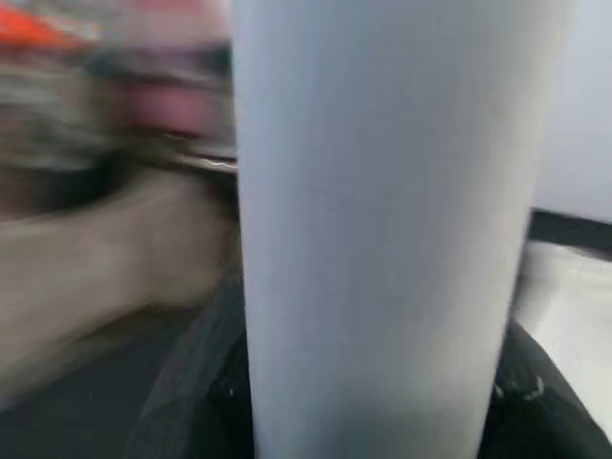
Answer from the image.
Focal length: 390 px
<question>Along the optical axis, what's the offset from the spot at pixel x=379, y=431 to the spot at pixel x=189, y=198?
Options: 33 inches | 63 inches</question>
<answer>33 inches</answer>
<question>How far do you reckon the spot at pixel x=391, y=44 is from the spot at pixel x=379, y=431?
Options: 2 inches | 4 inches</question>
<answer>2 inches</answer>
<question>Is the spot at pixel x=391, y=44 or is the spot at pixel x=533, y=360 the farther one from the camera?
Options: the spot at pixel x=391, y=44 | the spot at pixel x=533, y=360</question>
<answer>the spot at pixel x=533, y=360</answer>
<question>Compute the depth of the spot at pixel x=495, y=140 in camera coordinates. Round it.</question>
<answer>2 inches.</answer>
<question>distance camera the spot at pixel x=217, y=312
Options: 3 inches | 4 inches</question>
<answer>3 inches</answer>
